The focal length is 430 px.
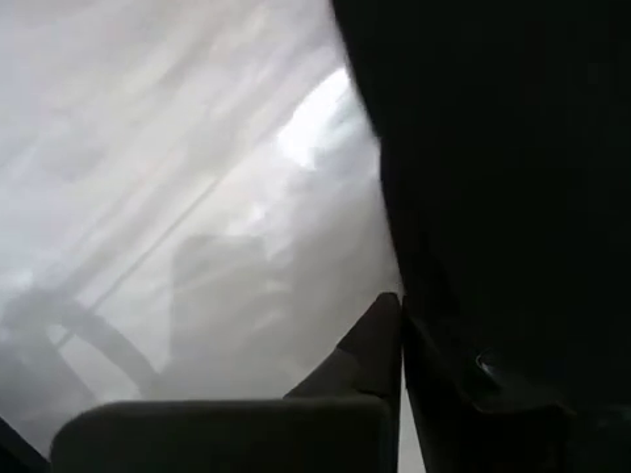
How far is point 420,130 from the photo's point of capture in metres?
0.121

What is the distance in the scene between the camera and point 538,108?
0.388 feet

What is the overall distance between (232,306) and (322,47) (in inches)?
3.10

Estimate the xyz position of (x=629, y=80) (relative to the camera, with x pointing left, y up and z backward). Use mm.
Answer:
(-92, 46, -115)

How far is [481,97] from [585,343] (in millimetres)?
83

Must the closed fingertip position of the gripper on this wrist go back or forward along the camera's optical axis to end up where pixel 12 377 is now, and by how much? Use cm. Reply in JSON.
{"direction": "forward", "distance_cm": 2.8}

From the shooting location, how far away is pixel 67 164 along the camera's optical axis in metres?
0.128

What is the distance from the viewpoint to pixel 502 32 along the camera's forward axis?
4.58 inches

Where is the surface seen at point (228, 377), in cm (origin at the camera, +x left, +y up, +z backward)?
(2.6, -4.2, -13.0)

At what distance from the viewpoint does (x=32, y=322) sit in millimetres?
134

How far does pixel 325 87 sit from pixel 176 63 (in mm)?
41

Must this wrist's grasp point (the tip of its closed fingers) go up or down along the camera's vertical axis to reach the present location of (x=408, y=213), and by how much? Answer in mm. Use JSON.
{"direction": "up", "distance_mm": 27}

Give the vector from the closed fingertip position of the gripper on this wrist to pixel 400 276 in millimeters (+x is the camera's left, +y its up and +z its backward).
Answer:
(-4, 8, -19)

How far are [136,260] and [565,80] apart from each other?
0.136 meters

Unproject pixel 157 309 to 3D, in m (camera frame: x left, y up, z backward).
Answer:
(0.046, -0.022, -0.131)

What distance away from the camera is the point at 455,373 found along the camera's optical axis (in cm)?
6.3

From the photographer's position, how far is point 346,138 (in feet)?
0.403

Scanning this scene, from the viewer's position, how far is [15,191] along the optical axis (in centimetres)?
12.9

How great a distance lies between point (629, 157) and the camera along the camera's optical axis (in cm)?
11.8

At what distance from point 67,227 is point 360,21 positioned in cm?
10.3

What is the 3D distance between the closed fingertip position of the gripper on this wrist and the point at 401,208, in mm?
33

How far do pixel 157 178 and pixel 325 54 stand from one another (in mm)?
59
